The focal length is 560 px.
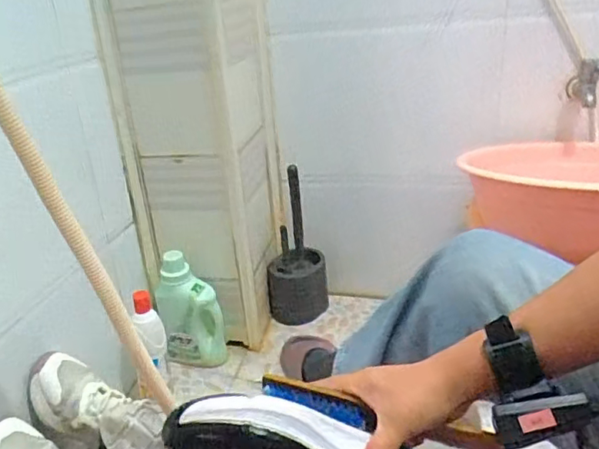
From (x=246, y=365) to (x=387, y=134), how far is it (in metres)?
0.553

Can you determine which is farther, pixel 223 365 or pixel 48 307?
pixel 223 365

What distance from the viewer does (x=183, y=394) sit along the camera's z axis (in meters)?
1.030

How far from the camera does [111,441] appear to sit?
678 mm

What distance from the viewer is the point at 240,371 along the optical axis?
1094 millimetres

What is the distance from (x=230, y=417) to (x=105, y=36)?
67.9cm

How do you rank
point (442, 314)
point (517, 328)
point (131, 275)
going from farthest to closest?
point (131, 275)
point (442, 314)
point (517, 328)

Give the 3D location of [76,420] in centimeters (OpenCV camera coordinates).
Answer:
(-31.4, 27.7, 75.7)

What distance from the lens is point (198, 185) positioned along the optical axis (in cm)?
101.1

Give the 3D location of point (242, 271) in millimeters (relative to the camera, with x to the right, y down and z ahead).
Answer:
(-116, 96, 1124)

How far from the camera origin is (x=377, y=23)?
105.6 centimetres

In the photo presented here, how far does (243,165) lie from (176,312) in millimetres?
311

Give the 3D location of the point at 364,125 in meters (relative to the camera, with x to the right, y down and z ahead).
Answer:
(0.132, -0.205, 1.170)

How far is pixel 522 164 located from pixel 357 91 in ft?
1.148

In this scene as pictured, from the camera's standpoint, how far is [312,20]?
3.290 ft

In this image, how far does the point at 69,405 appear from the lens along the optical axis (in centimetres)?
75.3

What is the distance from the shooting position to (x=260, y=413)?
1.472ft

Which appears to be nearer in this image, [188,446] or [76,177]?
[188,446]

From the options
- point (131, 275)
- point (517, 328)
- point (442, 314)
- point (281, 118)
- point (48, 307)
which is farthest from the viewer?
point (281, 118)

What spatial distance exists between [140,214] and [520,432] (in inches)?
29.87

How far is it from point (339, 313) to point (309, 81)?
49.5 centimetres

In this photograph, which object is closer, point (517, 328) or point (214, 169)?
point (517, 328)

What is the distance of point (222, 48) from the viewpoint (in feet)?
3.157
